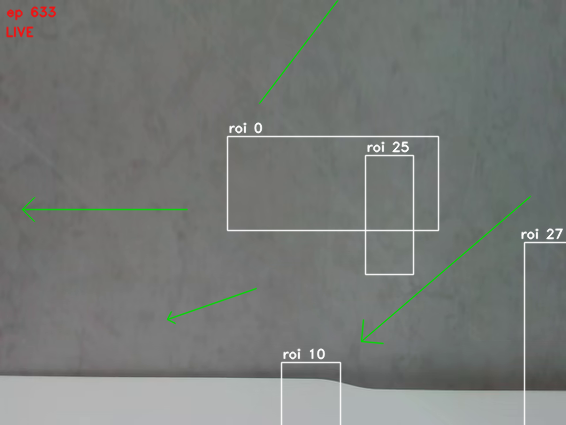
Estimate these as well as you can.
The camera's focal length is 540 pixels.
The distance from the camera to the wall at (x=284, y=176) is 57 centimetres.
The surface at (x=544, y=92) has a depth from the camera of 59 centimetres.
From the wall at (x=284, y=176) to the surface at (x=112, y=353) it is 26 centimetres.
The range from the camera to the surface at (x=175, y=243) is 57 centimetres.
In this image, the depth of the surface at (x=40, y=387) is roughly 53 centimetres.
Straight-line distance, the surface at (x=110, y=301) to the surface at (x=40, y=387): 10 centimetres.
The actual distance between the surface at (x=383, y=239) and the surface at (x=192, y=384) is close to 25 centimetres.
